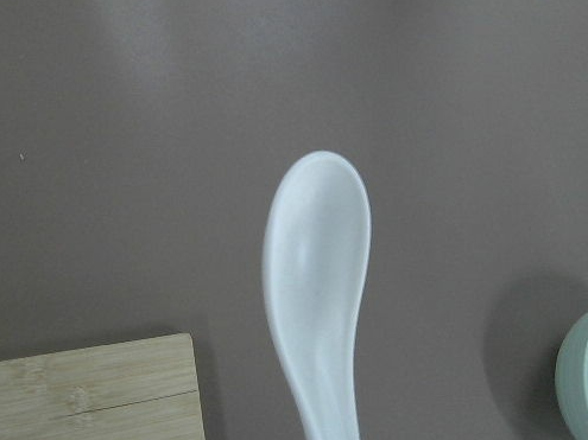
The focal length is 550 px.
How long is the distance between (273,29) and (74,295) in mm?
236

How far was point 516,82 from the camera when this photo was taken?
474 mm

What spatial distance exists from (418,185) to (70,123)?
0.25 metres

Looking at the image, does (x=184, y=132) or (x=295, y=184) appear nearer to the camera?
(x=295, y=184)

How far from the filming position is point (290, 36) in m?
0.42

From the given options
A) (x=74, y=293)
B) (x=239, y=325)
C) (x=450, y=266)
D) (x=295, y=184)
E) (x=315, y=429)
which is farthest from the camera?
(x=450, y=266)

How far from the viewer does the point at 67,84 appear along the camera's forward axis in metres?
0.36

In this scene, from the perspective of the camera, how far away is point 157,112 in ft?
1.21

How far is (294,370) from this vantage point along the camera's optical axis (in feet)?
0.51

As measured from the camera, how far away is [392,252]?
1.304 feet

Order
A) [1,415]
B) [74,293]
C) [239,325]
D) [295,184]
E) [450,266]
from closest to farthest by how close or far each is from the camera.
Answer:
[295,184] < [1,415] < [74,293] < [239,325] < [450,266]

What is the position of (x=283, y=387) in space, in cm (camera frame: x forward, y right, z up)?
(35.1, -0.7, -10.7)

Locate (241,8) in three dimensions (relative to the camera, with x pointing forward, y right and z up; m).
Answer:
(0.409, -0.038, 0.155)

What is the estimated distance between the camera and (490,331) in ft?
1.33

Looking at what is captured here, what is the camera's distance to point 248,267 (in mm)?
362

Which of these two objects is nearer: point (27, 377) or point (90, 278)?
point (27, 377)

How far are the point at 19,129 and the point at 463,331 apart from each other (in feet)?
1.07

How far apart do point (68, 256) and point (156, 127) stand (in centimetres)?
10.0

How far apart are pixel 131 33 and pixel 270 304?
28.1cm

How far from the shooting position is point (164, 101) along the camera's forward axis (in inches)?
14.68

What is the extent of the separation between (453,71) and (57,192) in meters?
0.32

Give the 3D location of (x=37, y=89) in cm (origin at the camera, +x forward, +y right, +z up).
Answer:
(34.9, -16.0, 8.2)
